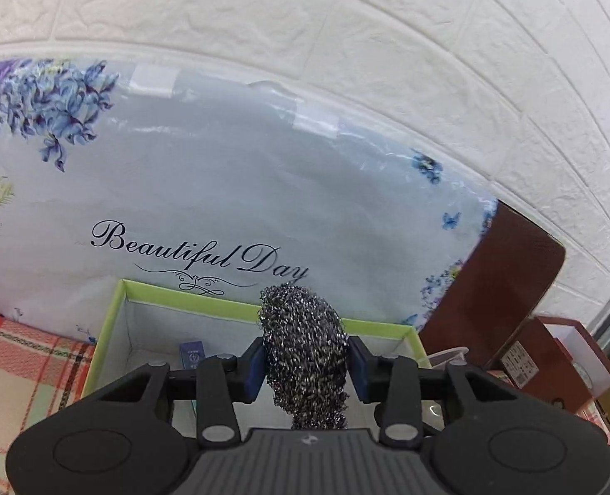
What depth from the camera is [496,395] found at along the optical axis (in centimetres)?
7.0

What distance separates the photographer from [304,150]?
19.1cm

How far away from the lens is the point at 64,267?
0.198 meters

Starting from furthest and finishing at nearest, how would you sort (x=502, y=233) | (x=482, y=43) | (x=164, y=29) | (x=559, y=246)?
(x=559, y=246) > (x=502, y=233) > (x=482, y=43) > (x=164, y=29)

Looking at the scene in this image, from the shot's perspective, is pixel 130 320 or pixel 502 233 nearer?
pixel 130 320

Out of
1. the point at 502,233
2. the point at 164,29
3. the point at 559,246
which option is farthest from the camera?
the point at 559,246

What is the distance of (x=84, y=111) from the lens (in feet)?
0.474

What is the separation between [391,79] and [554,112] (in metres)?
0.197

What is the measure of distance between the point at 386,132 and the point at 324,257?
0.350ft

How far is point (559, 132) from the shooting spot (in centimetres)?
23.3

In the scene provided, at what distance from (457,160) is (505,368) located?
397 millimetres

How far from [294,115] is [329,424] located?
0.171 meters

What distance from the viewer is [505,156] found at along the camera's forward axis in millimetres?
243

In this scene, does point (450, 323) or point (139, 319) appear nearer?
point (139, 319)

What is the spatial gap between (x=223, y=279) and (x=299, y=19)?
0.197 meters

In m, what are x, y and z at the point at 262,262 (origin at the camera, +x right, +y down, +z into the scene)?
(-0.032, 0.011, 0.231)

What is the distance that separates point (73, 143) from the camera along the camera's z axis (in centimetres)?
15.3

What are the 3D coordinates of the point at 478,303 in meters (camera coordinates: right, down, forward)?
(0.203, 0.063, 0.316)

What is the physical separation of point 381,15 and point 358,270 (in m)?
0.201

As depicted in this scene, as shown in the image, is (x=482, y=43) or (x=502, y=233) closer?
(x=482, y=43)

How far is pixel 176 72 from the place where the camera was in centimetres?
15.6

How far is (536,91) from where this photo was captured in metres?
0.206

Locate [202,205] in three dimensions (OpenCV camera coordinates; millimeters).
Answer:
(-68, -29, 198)
